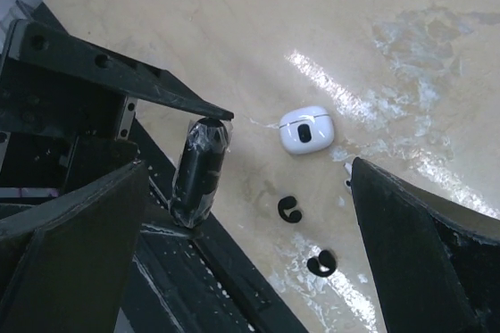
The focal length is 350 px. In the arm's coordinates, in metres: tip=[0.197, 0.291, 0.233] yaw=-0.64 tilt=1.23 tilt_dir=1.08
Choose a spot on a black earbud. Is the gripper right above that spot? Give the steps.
Black earbud: pixel (289, 203)
Going straight down, the gripper lands at: (335, 208)
Error right in the image ≈ -0.043 m
Error up in the image ≈ 0.006 m
Image right, in the arm's axes = (cos(yaw), sin(yaw)) = (cos(-0.64), sin(-0.64)) = (0.802, -0.597)
Image up, in the arm's axes = (-sin(yaw), cos(yaw)) = (0.597, 0.802)
Move = error right * image right + error up * image up = -0.043 * (0.802, -0.597) + 0.006 * (0.597, 0.802) = (-0.031, 0.030) m
Goal = tip + move = (0.197, 0.291) + (-0.031, 0.030) = (0.166, 0.321) m
Length of the move = sqrt((-0.031)^2 + 0.030^2) = 0.043 m
Lined up (within 0.02 m)? 0.043 >= 0.02, so no
